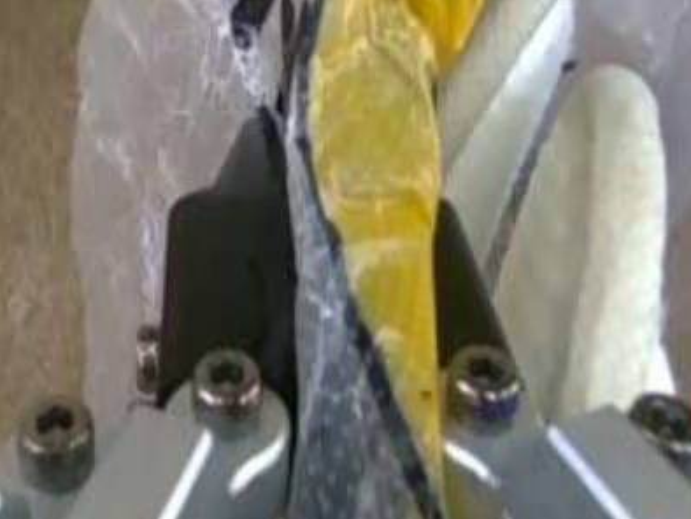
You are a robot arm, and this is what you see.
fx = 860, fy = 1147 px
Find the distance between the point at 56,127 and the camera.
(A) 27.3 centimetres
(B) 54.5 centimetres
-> (B) 54.5 centimetres
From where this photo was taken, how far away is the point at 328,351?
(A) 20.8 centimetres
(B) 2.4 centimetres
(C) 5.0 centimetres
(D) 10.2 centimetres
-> (D) 10.2 centimetres
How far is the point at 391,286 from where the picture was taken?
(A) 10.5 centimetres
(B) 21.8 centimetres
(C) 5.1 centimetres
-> (A) 10.5 centimetres
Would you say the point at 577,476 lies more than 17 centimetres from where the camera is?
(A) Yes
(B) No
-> (B) No
